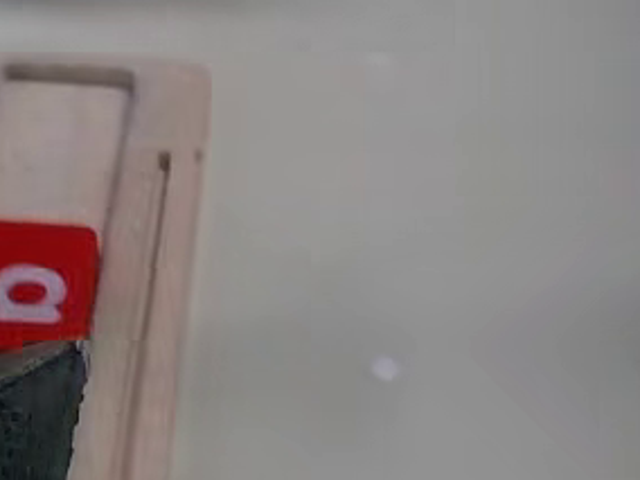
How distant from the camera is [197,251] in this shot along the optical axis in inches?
7.74

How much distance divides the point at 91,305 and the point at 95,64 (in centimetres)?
7.2

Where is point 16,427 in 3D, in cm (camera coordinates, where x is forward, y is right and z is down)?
(7.8, -2.7, 1.7)

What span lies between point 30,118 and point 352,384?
0.330 ft

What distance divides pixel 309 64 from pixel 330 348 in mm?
86

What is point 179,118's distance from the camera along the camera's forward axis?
8.48 inches

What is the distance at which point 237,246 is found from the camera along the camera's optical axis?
0.20 metres

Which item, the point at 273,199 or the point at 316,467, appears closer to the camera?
the point at 316,467

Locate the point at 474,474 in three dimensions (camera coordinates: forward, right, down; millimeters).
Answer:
(171, 30, 46)

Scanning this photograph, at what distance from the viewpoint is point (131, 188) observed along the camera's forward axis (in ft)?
0.66

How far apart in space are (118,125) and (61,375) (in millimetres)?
131

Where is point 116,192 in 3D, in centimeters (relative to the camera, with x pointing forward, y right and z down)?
(20.0, -4.6, -1.0)

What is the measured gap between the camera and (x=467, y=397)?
0.18m

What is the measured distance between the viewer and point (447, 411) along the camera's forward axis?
179 millimetres

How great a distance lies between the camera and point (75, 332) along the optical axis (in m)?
0.17

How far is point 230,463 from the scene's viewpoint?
16.7cm

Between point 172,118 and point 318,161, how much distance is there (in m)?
0.04

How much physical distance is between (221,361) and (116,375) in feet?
0.07

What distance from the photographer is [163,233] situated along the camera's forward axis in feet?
0.64

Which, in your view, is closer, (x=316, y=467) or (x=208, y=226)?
(x=316, y=467)
